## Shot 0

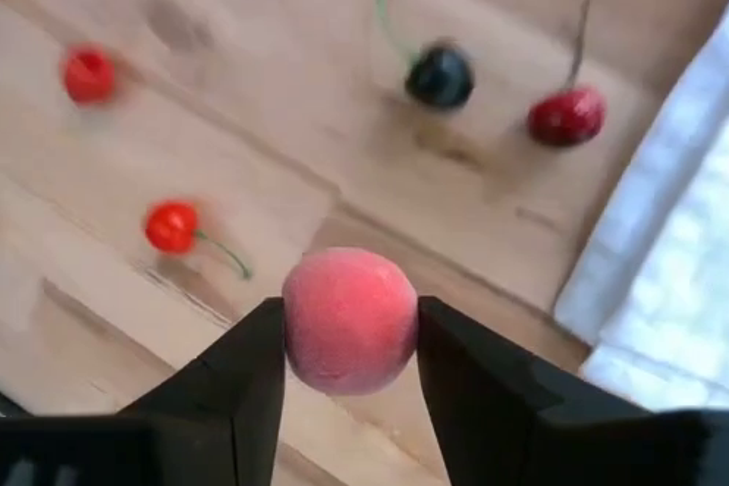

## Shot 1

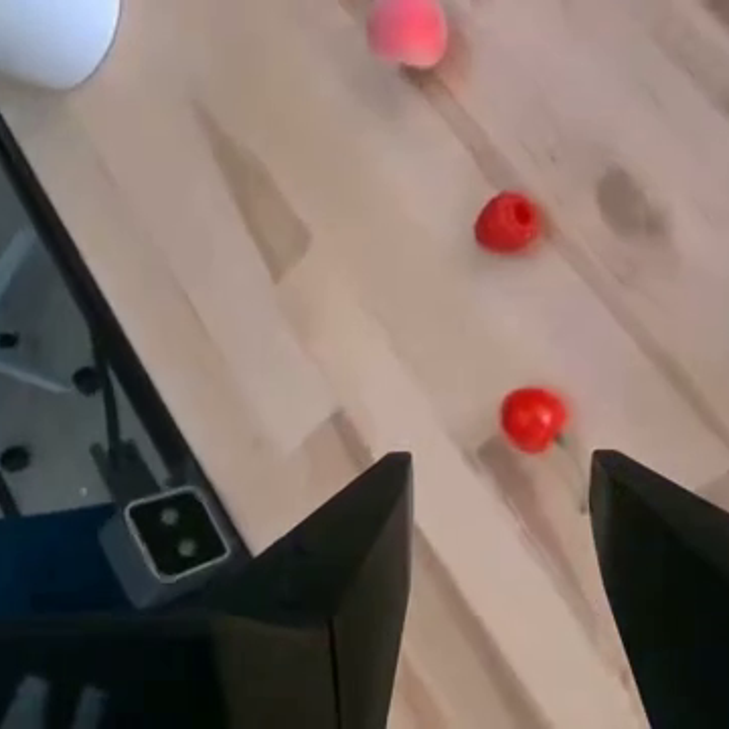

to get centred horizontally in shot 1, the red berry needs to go left.
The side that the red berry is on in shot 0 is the right.
